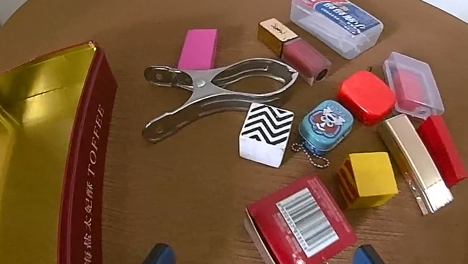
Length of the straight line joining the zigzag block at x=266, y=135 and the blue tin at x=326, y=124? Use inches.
2 in
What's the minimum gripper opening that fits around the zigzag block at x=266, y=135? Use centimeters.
3 cm
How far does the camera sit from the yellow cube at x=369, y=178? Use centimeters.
16 cm
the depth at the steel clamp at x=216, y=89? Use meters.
0.18 m
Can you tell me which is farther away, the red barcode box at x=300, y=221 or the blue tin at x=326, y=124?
the blue tin
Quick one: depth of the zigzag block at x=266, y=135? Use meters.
0.16 m
